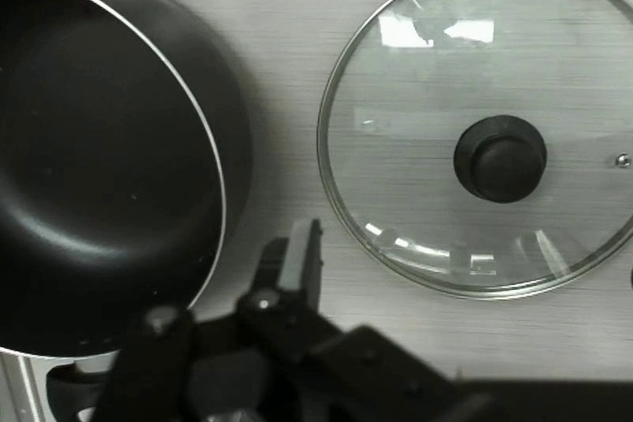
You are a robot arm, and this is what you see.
1. If the camera were level and pointing due north, would the pot at [60, 127] be toward the east or west?
(a) east
(b) west
b
2. Would the pot at [60, 127] have to move leftward in the picture to reach its centre?
(a) yes
(b) no
b
